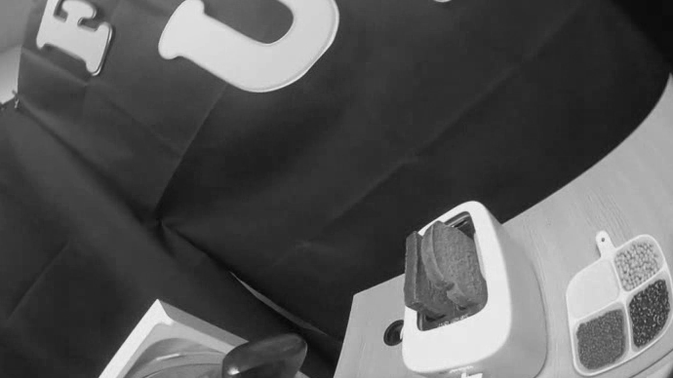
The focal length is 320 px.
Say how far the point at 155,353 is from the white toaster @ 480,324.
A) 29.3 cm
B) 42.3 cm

A) 29.3 cm

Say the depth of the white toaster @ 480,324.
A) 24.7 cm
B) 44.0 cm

A) 24.7 cm

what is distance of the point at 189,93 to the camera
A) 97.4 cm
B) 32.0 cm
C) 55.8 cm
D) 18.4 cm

C) 55.8 cm

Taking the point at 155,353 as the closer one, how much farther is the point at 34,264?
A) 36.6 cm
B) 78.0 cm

A) 36.6 cm

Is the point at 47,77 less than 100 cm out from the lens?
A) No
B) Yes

B) Yes

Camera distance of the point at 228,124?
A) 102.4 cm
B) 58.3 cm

B) 58.3 cm

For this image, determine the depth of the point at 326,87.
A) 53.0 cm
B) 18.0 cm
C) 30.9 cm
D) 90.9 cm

A) 53.0 cm

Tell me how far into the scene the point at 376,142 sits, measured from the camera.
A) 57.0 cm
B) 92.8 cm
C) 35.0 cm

A) 57.0 cm

